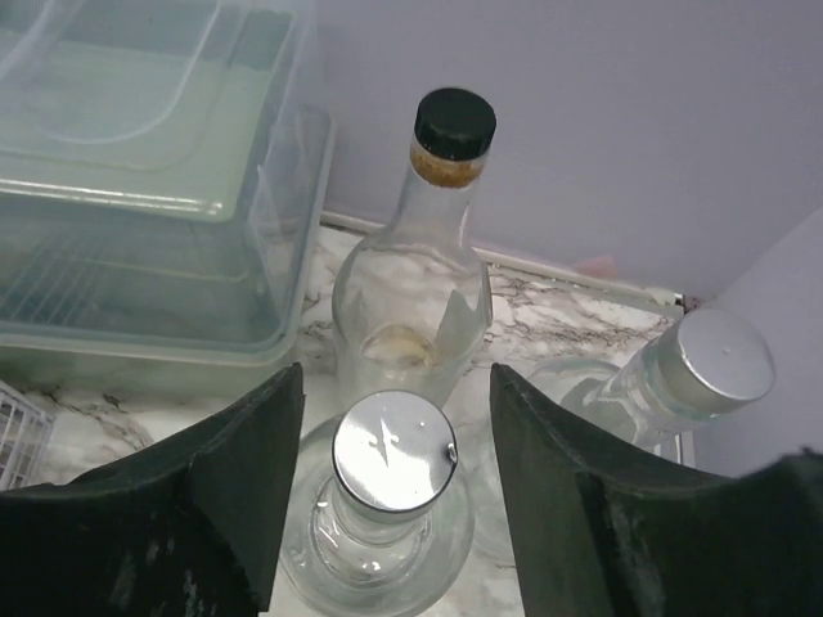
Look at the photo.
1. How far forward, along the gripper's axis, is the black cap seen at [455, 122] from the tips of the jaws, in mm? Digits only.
81
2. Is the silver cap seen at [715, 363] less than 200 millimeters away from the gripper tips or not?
Yes.
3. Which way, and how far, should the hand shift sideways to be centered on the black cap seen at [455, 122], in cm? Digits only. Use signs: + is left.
-2.0
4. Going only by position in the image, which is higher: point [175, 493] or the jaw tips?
The jaw tips.
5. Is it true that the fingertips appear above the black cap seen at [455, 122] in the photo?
No.
